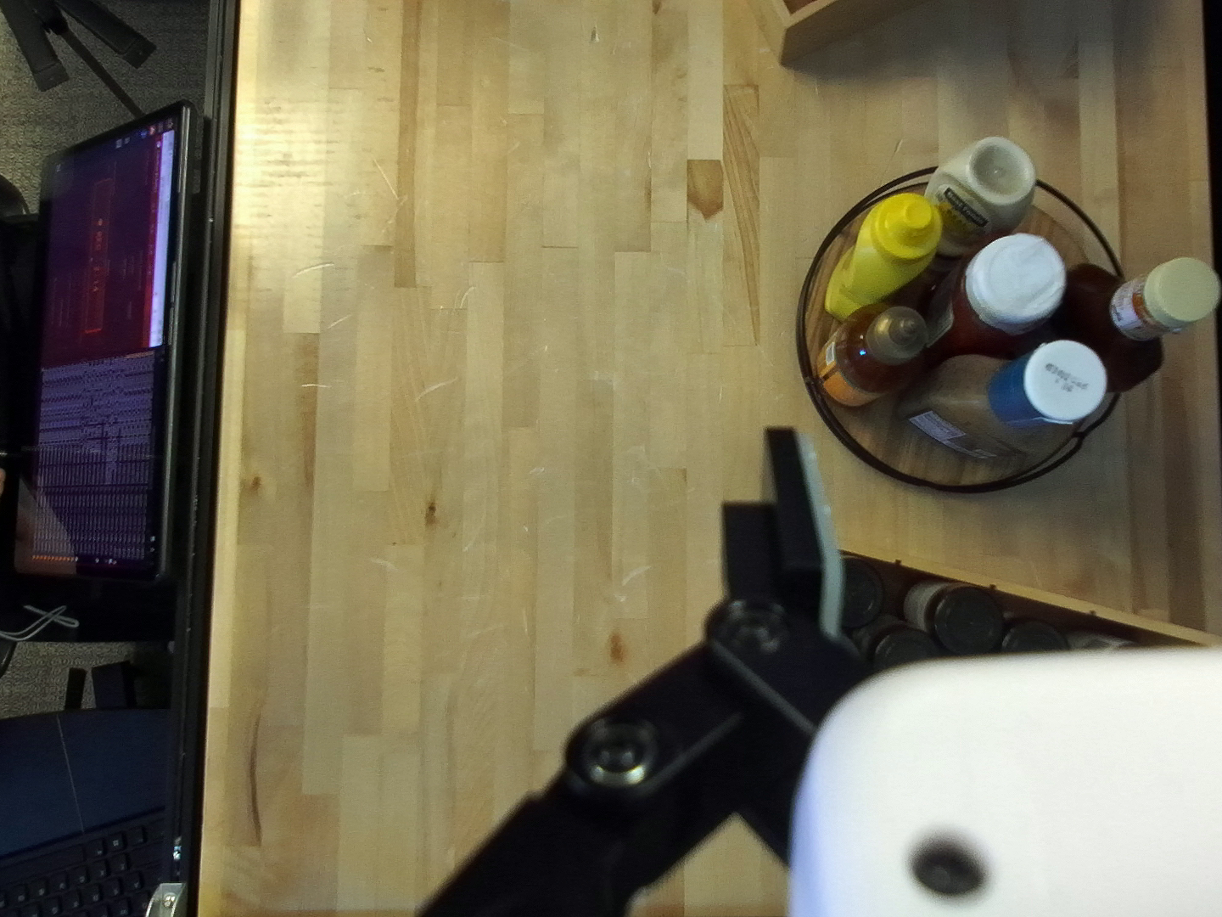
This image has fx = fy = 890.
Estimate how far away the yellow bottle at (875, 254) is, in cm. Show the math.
Real size ≈ 4.2 cm
Edges: (855, 242), (912, 277)
Apparent size = √((912 - 855)² + (277 - 242)²) = 67 px
Distance = focal length × real size / apparent size = 890 × 4.2 / 67 = 55.8 cm
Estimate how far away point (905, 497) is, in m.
0.679
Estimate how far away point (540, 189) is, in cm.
69.6
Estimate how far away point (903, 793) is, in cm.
7.9
